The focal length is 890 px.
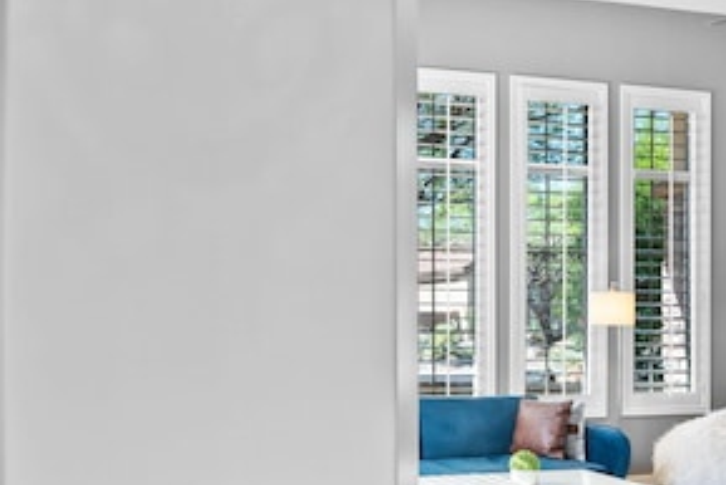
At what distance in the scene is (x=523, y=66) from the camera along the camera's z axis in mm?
6884

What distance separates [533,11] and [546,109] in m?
0.71

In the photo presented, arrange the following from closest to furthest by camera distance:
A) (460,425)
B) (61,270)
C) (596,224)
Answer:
(61,270) < (460,425) < (596,224)

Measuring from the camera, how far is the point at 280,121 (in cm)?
297

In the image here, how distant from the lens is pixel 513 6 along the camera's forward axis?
688cm

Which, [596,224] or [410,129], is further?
[596,224]

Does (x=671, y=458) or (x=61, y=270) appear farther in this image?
(x=671, y=458)

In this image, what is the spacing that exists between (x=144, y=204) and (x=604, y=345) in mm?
4920

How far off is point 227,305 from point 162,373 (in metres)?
0.31

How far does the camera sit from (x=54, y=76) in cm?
276

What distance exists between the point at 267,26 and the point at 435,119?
149 inches

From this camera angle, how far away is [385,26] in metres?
3.00

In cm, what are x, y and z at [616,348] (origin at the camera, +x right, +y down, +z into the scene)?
(185, 80, 705)

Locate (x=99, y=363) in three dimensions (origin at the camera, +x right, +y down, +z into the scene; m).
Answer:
(-0.85, 0.39, 2.76)

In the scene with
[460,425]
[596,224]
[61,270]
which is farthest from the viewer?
[596,224]

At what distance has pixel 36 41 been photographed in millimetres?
2749

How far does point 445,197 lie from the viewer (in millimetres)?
6658

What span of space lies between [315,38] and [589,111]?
4528 mm

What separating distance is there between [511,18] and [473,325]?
223 cm

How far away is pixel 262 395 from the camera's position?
2893 mm

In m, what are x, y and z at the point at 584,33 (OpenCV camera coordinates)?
(1.57, -1.51, 7.10)

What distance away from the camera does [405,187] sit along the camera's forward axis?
310 centimetres

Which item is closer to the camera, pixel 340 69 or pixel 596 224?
pixel 340 69
